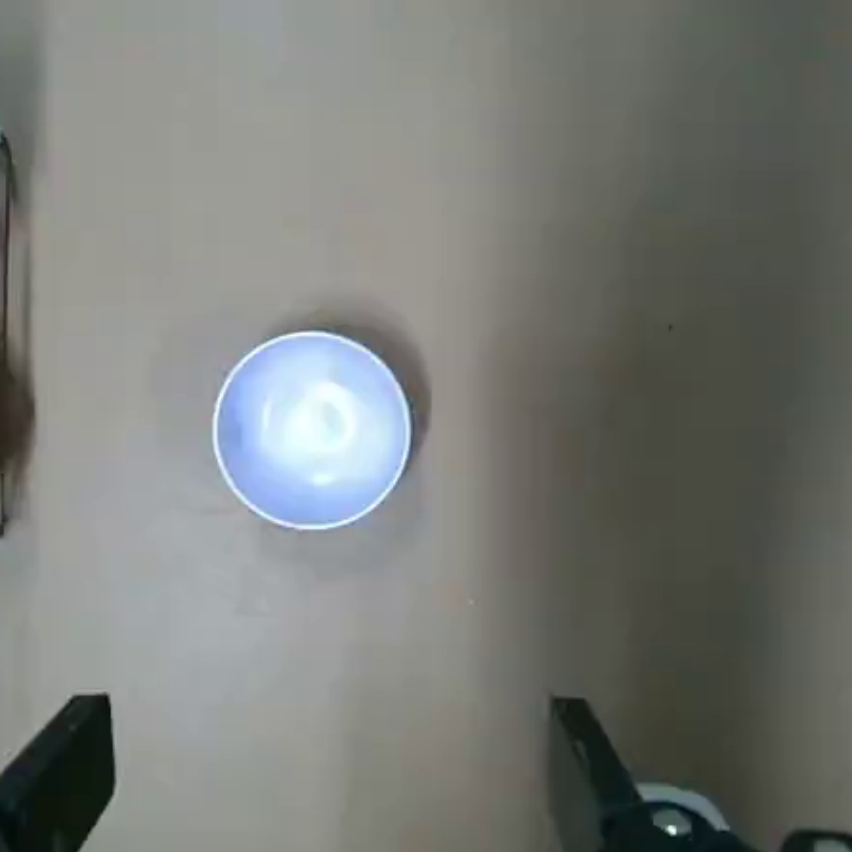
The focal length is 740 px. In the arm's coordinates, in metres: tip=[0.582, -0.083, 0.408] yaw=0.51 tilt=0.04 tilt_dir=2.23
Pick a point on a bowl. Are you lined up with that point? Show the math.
Bowl: at (314, 428)
Going straight down, the gripper lands at: (374, 497)
Gap right in the image ≈ -0.046 m
Gap up in the image ≈ 0.047 m
Image right, in the arm's axes = (cos(yaw), sin(yaw)) = (cos(0.51), sin(0.51)) = (0.873, 0.488)
Image up, in the arm's axes = (-sin(yaw), cos(yaw)) = (-0.488, 0.873)
Move = gap right × image right + gap up × image up = -0.046 × (0.873, 0.488) + 0.047 × (-0.488, 0.873) = (-0.063, 0.019) m
New position = tip + move = (0.582, -0.083) + (-0.063, 0.019) = (0.519, -0.064) m
Distance to move = √((-0.063)² + 0.019²) = 0.066 m
Lined up (within 0.02 m)? 0.066 ≥ 0.02, so no
